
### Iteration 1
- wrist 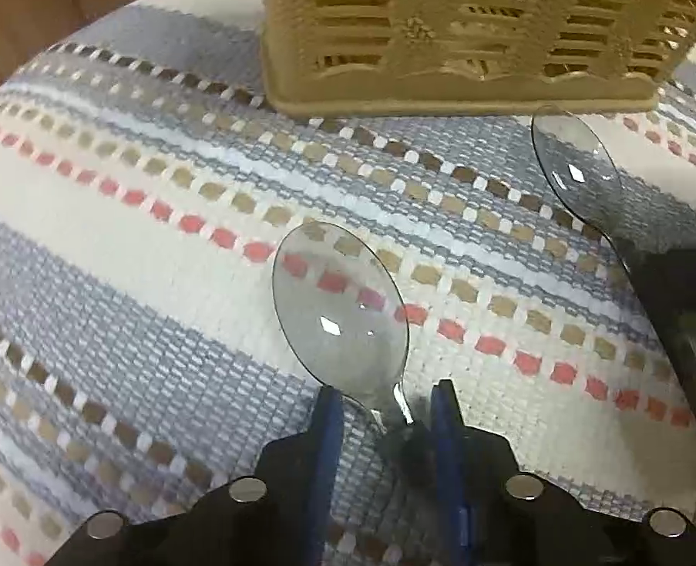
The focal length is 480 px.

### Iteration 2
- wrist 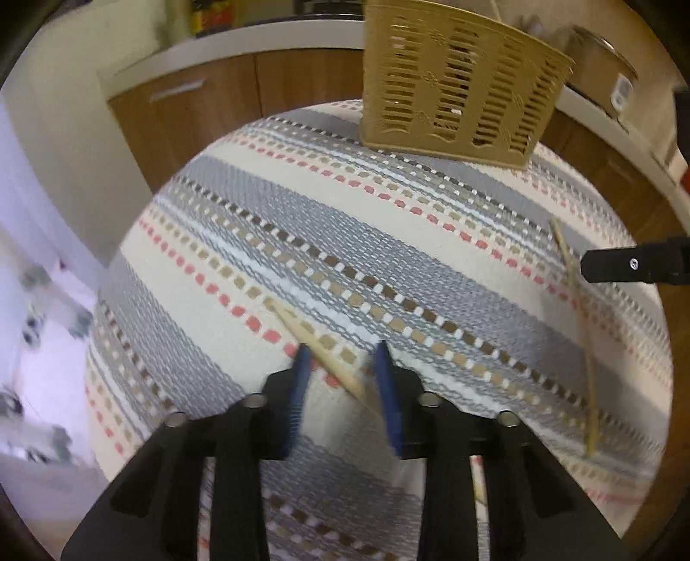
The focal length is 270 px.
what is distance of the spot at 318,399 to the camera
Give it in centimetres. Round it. 12cm or so.
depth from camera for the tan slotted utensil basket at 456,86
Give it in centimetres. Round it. 15cm, roughly.
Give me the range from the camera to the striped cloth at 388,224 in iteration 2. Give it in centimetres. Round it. About 17cm.
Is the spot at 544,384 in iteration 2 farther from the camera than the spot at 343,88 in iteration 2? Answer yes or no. No
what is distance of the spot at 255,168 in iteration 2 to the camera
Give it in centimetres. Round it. Roughly 21cm.
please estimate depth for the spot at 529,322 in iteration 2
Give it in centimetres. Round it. Maybe 14cm.
